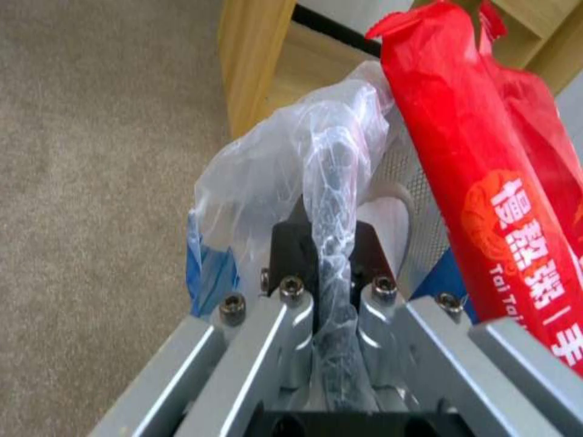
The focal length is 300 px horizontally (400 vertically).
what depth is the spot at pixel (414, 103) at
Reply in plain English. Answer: The range from the camera to the spot at pixel (414, 103) is 4.9 in.
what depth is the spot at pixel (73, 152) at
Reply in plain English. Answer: The range from the camera to the spot at pixel (73, 152) is 18.5 in.
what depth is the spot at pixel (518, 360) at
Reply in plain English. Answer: The range from the camera to the spot at pixel (518, 360) is 2.7 in.
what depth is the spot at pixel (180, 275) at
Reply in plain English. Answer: The range from the camera to the spot at pixel (180, 275) is 17.2 in.
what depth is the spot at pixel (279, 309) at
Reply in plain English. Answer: The range from the camera to the spot at pixel (279, 309) is 3.2 in.
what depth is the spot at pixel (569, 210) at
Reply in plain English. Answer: The range from the camera to the spot at pixel (569, 210) is 5.1 in.
